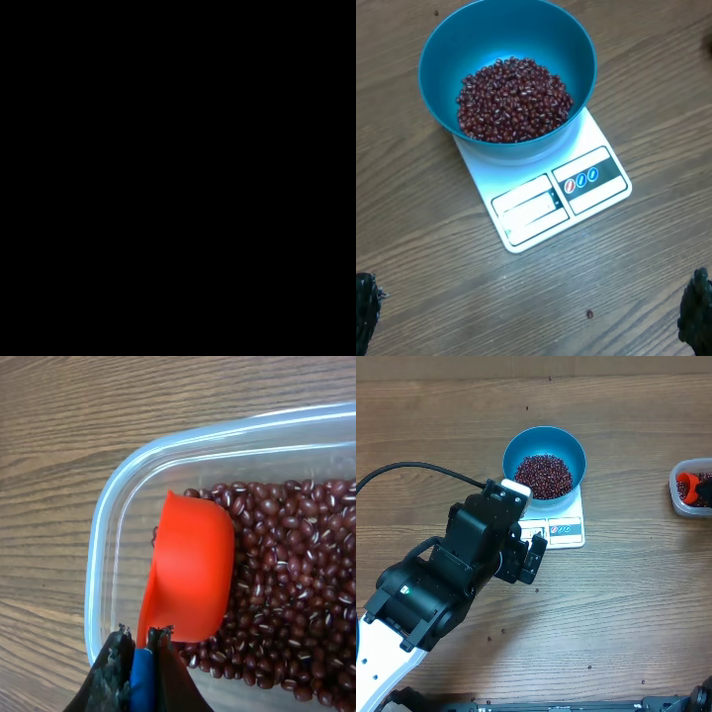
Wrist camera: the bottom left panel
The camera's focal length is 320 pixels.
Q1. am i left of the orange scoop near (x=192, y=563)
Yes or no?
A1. Yes.

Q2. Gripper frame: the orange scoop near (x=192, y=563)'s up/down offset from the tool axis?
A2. Up by 1.4 cm.

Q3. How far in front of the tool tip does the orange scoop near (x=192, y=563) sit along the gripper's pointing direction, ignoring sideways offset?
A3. 2.7 cm.

